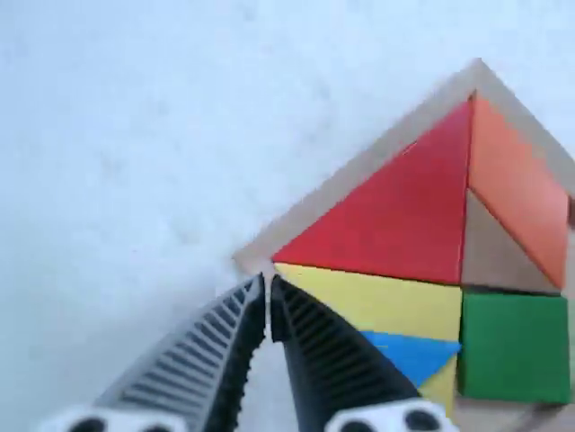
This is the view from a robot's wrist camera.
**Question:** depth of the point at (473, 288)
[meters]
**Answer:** 0.137 meters.

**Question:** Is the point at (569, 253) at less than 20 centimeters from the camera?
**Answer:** Yes.

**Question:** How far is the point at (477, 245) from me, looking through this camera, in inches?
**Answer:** I'd estimate 5.4 inches.

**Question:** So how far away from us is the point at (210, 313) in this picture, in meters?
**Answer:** Estimated at 0.110 meters.

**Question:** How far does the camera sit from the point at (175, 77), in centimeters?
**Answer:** The depth is 15.2 centimeters.

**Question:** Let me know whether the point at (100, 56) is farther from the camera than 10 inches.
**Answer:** No.

